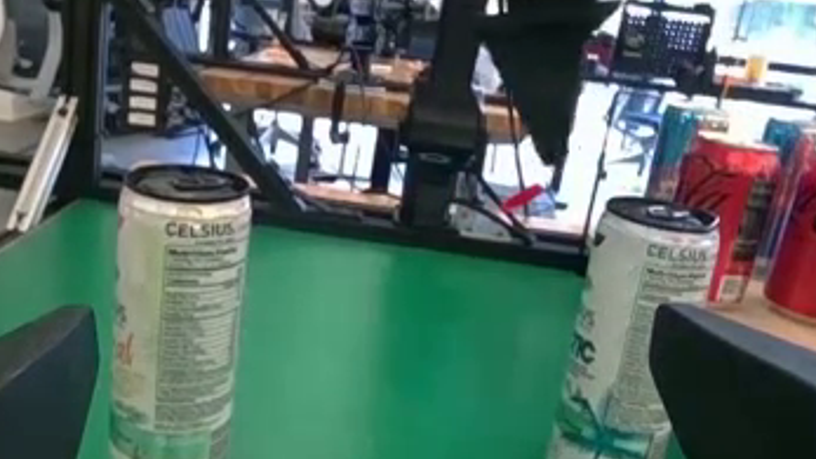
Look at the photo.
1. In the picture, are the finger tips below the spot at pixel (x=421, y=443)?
No.
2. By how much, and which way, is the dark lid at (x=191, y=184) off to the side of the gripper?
Left 6.8 centimeters.
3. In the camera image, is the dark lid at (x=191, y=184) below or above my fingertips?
Above.
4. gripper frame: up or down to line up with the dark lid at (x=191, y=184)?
Down.
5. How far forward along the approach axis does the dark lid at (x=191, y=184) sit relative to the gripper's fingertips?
About 22.2 centimeters.
